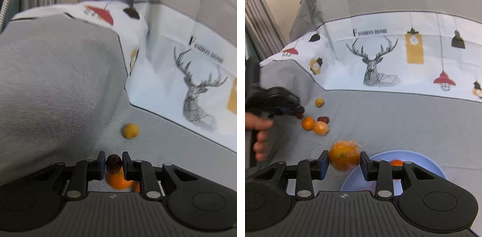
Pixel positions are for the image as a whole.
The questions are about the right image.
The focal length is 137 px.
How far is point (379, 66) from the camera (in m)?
0.443
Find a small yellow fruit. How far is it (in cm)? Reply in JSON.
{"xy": [319, 102], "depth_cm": 42.0}
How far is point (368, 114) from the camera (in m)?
0.355
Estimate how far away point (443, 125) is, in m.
0.265
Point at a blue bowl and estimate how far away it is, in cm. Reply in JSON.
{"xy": [435, 164], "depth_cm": 19.8}
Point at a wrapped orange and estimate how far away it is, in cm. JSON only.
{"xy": [344, 157], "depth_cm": 13.0}
